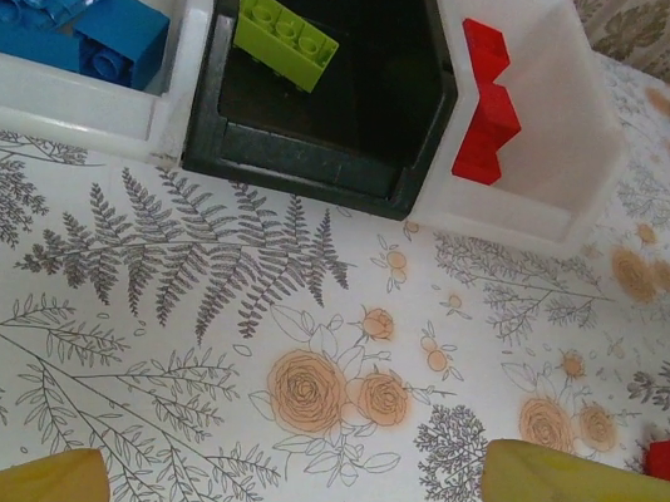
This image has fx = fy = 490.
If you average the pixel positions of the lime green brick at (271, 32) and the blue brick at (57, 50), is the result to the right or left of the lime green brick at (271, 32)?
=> left
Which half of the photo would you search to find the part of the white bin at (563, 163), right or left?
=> right
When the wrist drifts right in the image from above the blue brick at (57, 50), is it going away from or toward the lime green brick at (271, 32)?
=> toward
